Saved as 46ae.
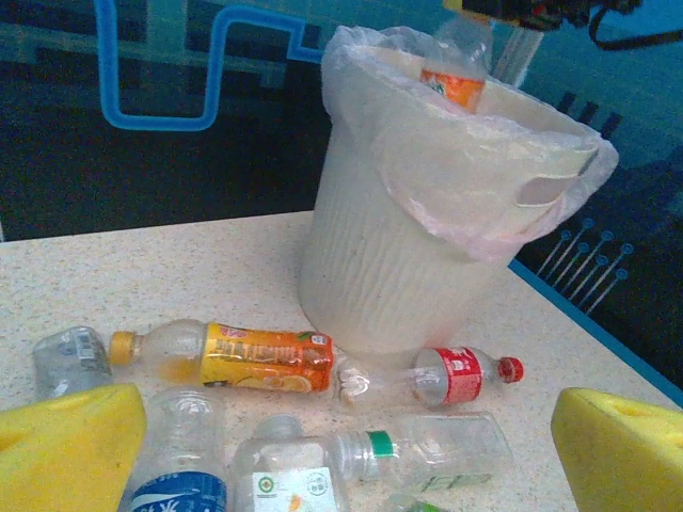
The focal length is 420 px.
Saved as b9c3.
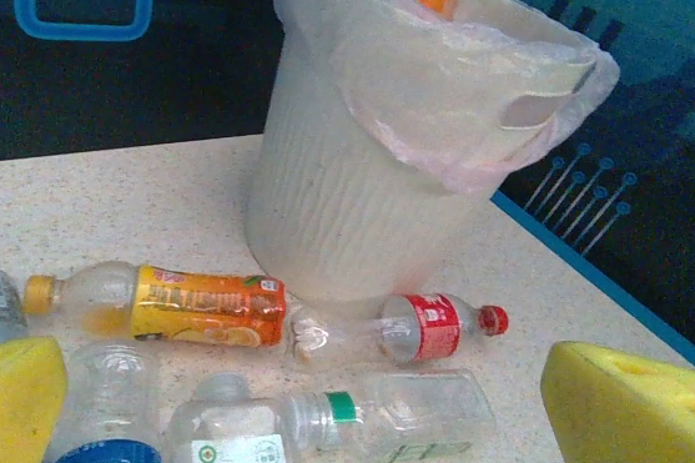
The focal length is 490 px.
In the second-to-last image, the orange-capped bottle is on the left.
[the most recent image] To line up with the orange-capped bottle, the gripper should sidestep left.
